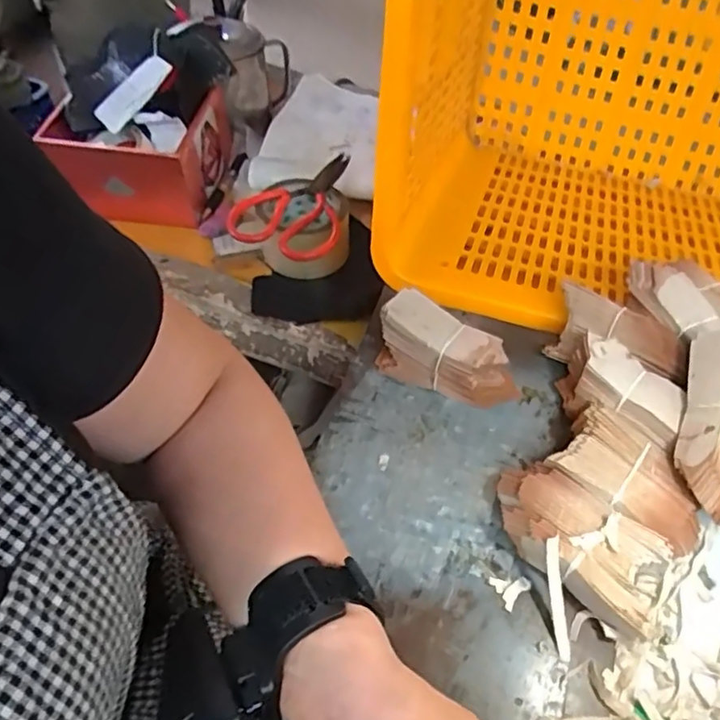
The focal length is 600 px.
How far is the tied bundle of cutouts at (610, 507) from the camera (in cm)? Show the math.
Endpoints: (499, 475), (658, 600)
Physical span ≈ 15.2 cm
Span in the image = sqrt((658 - 499)^2 + (600 - 475)^2) = 202 px
Distance from the camera = focal length * physical span / span in the image = 600 * 15.2 / 202 = 45.1 cm
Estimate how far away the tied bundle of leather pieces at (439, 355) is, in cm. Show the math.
Endpoints: (380, 314), (519, 396)
Physical span ≈ 13.9 cm
Span in the image = sqrt((519 - 380)^2 + (396 - 314)^2) = 161 px
Distance from the camera = focal length * physical span / span in the image = 600 * 13.9 / 161 = 51.8 cm
